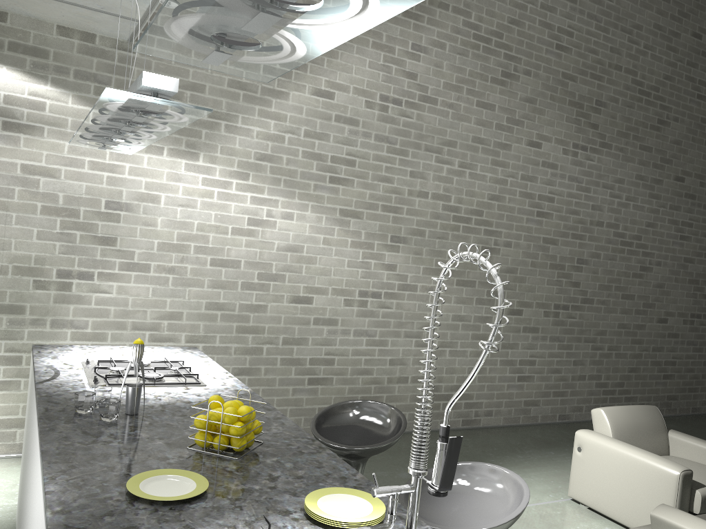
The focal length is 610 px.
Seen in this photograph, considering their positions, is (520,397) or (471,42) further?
(520,397)

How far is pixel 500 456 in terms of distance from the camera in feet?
17.7

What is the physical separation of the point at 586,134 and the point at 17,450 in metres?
6.07

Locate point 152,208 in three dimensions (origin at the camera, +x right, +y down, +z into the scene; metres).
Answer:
(-1.50, -0.42, 4.55)

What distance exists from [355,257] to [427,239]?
78 centimetres

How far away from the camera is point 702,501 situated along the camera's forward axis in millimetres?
3819

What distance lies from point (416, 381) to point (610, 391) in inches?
110

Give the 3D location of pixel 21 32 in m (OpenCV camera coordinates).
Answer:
(-2.21, -1.55, 4.07)

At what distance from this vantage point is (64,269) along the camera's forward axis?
14.1 feet

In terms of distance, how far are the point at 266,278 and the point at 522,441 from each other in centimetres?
299

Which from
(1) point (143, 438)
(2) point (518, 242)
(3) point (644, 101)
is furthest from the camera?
(3) point (644, 101)

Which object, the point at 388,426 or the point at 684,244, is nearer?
the point at 388,426

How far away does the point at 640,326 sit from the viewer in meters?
7.34

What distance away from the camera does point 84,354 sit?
3234 mm

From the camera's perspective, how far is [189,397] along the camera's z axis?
2.62 metres

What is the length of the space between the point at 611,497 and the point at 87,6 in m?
4.69

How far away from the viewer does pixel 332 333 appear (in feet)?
17.6

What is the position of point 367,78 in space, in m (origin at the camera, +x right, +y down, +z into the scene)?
(0.13, -1.62, 5.33)

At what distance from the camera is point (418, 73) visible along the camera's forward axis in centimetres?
557

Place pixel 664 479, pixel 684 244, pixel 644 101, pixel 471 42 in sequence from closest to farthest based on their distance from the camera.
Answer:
pixel 664 479
pixel 471 42
pixel 644 101
pixel 684 244

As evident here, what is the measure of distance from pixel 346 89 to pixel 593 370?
168 inches

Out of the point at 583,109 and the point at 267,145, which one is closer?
the point at 267,145

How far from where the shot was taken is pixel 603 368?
7.08m
